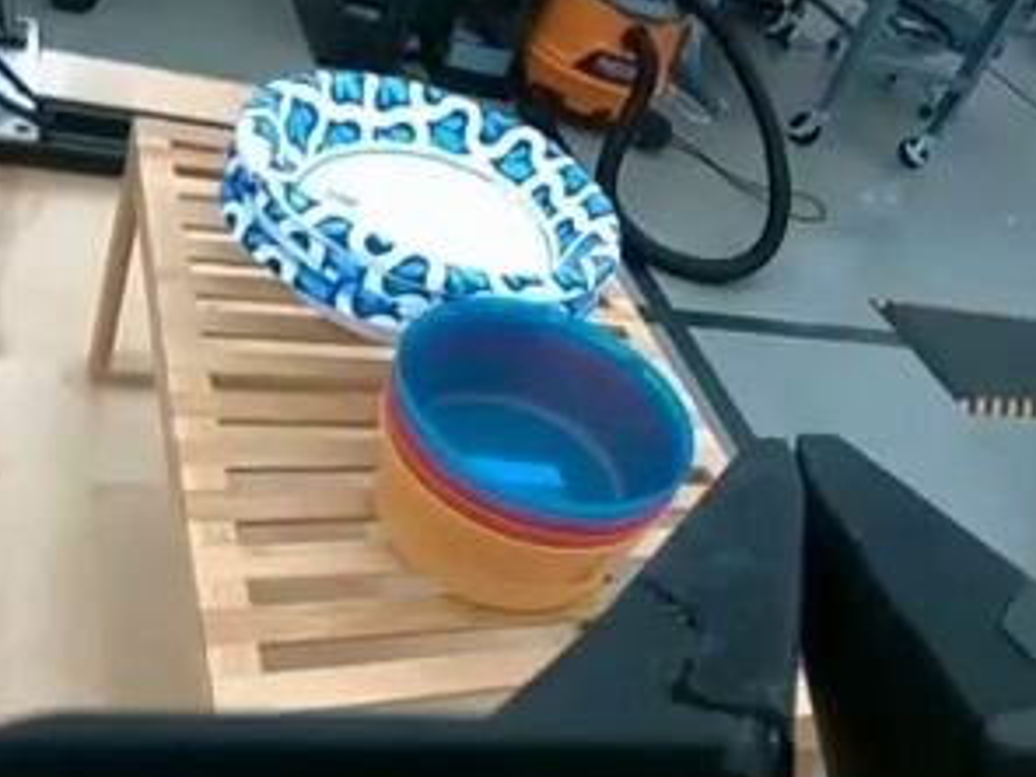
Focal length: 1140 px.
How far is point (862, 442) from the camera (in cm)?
260.2
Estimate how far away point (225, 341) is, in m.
0.48
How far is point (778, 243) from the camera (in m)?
3.15
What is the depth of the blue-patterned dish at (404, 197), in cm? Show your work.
Physical size ~ 18.7 cm
Edges: (229, 161), (612, 271)
Size in pixels = sqrt((612 - 229)**2 + (271 - 161)**2) = 398 px
Distance from the camera = focal length * physical size / size in pixels = 1140 * 18.7 / 398 = 53.6 cm
